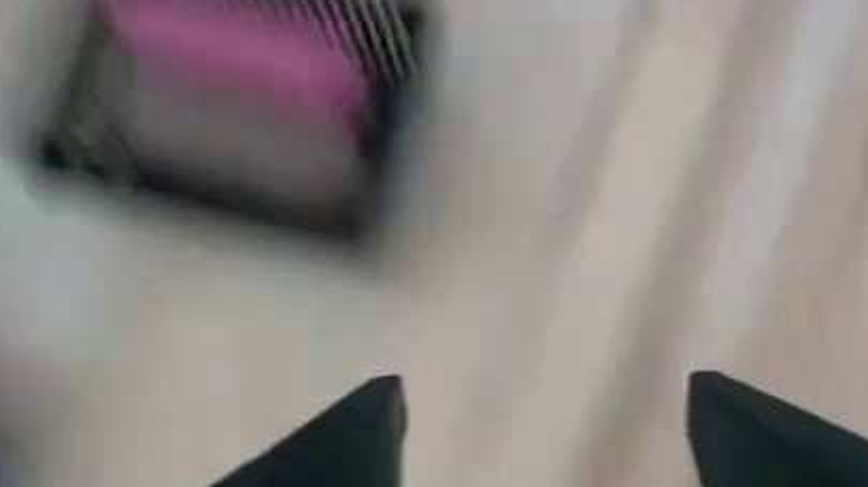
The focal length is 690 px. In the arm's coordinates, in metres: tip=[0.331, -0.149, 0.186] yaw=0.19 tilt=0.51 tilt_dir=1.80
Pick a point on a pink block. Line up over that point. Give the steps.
Pink block: pixel (235, 56)
Going straight down, the gripper lands at: (521, 388)
Offset right in the picture ≈ -0.121 m
Offset up in the picture ≈ 0.140 m
Picture right, in the arm's axes = (cos(yaw), sin(yaw)) = (cos(0.19), sin(0.19)) = (0.982, 0.189)
Picture up, in the arm's axes = (-sin(yaw), cos(yaw)) = (-0.189, 0.982)
Move = offset right * picture right + offset up * picture up = -0.121 * (0.982, 0.189) + 0.140 * (-0.189, 0.982) = (-0.145, 0.115) m
Target = tip + move = (0.331, -0.149) + (-0.145, 0.115) = (0.186, -0.034) m
Distance to move = sqrt((-0.145)^2 + 0.115^2) = 0.185 m
Lined up before moving (within 0.02 m)? 0.185 >= 0.02, so no
